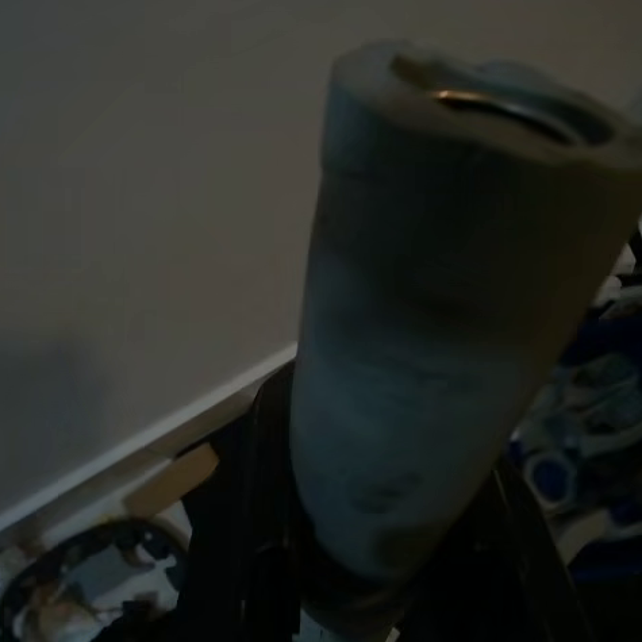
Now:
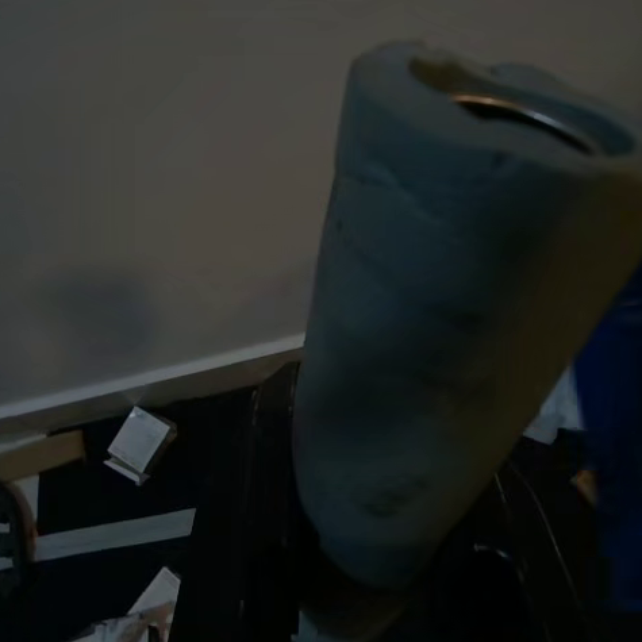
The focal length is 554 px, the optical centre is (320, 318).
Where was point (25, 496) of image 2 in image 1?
[174, 525]
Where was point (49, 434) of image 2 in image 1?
[175, 457]
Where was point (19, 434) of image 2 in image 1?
[145, 466]
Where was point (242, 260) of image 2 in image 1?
hidden
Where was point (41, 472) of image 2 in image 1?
[182, 496]
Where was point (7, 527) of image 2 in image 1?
[172, 560]
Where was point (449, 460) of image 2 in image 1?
on the gripper
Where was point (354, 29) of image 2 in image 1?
out of view
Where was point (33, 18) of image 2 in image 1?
out of view
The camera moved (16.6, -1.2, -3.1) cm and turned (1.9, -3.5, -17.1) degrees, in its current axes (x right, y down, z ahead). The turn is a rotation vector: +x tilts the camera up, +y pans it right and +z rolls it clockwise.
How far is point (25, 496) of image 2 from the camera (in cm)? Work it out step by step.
In image 1: (174, 525)
Lens distortion: small
With the camera's turn undone = (174, 525) rotated by (-1.9, 3.5, 17.1) degrees = (151, 495)
Shift in x = 151 - 25 = 126 px
Pixels from centre = 151 - 320 = -169 px
Depth = (focal length * move right - pixels from centre * move ahead) / shift = (554 * 16.6 - (-169) * (-3.1)) / 126 = (9196.4 - 523.9) / 126 = 8672.5 / 126 = 68.8 cm
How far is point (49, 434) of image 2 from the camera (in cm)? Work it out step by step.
In image 1: (175, 457)
Lens distortion: small
With the camera's turn undone = (175, 457) rotated by (-1.9, 3.5, 17.1) degrees = (173, 430)
Shift in x = 173 - 49 = 124 px
Pixels from centre = 173 - 320 = -147 px
Depth = (focal length * move right - pixels from centre * move ahead) / shift = (554 * 16.6 - (-147) * (-3.1)) / 124 = (9196.4 - 455.7) / 124 = 8740.7 / 124 = 70.5 cm
